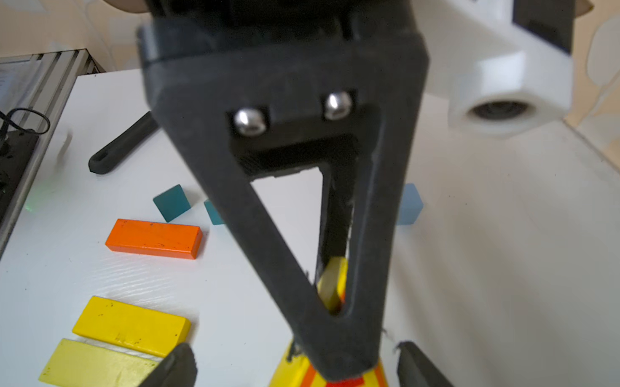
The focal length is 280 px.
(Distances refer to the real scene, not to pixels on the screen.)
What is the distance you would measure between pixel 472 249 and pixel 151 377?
1.012ft

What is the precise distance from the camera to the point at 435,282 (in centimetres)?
27.8

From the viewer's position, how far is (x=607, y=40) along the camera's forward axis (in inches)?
16.44

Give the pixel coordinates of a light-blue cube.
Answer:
(410, 205)

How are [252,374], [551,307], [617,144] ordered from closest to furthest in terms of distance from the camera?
1. [252,374]
2. [551,307]
3. [617,144]

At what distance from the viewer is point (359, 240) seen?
7.2 cm

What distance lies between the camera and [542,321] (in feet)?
0.87

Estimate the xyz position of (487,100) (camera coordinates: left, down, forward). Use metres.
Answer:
(-0.060, -0.030, 0.104)

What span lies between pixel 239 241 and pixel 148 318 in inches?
9.06

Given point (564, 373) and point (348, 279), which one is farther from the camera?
point (564, 373)

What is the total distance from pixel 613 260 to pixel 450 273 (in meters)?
0.17

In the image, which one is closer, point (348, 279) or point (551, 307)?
point (348, 279)

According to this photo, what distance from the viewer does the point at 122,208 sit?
1.023 ft

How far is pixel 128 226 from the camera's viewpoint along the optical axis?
289mm

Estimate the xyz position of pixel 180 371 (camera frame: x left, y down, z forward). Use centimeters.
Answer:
(4.0, 5.1, 8.3)

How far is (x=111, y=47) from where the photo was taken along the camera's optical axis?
0.52 m

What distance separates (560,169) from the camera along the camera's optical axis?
0.38 m
